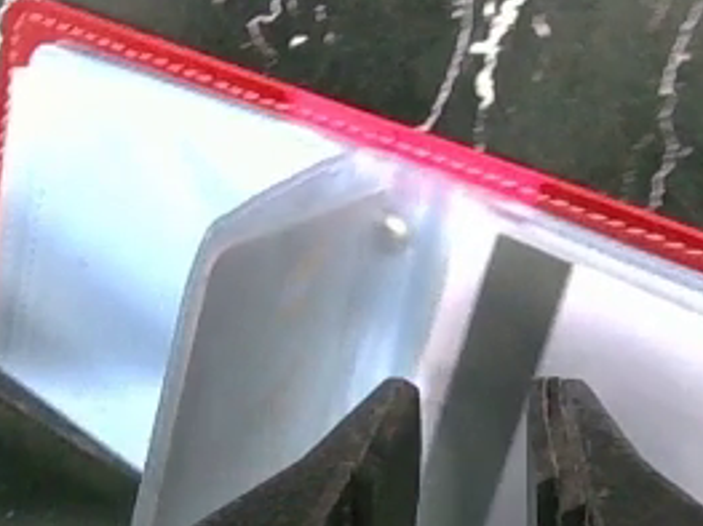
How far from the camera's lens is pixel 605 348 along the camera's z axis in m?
0.155

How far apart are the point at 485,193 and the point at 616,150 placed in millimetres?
21

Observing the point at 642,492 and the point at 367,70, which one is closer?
the point at 642,492

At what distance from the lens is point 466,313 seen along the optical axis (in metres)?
0.165

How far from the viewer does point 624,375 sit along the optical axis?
154 millimetres

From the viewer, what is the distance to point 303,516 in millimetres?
93

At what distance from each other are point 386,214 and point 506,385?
0.033m

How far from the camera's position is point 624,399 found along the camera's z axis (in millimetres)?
155

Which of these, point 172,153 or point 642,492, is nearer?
point 642,492

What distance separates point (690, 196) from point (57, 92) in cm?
10.5

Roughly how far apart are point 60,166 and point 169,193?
0.069 ft

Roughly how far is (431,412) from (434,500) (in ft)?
0.051

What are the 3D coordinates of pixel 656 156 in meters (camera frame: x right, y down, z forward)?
(0.044, -0.016, 0.148)

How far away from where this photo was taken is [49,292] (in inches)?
7.57

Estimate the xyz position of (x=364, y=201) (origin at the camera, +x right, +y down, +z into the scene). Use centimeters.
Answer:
(0.2, -0.9, 16.0)

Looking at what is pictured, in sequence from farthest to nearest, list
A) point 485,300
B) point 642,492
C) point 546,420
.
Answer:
point 485,300 → point 546,420 → point 642,492

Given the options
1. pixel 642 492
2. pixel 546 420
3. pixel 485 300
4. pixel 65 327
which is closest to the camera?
pixel 642 492

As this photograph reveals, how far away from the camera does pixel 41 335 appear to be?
0.195 meters

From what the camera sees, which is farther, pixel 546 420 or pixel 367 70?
pixel 367 70

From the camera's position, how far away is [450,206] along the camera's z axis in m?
0.163

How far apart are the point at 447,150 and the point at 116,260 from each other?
6.0 cm

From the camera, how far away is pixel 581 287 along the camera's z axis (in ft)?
0.509

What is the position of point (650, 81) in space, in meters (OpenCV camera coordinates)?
(0.043, -0.026, 0.147)
